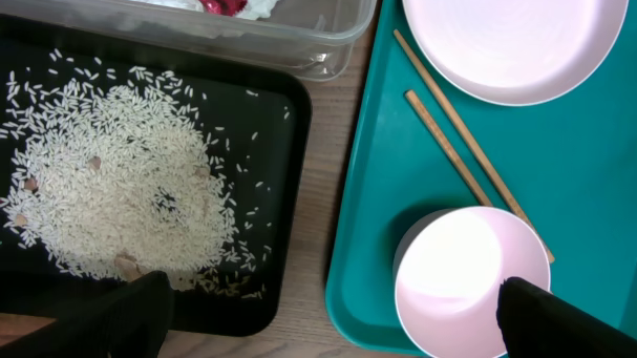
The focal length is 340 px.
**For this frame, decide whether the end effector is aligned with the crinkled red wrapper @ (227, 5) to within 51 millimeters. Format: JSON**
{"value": false}

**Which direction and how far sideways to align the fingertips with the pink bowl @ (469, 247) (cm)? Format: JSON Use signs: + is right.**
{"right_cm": 11.3}

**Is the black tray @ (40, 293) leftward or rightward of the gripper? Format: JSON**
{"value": "left"}

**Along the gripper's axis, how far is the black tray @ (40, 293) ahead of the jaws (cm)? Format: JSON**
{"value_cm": 11.2}

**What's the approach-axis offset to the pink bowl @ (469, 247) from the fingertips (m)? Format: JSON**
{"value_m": 0.160}

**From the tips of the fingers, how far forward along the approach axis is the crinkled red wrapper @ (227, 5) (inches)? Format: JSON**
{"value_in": 7.1}

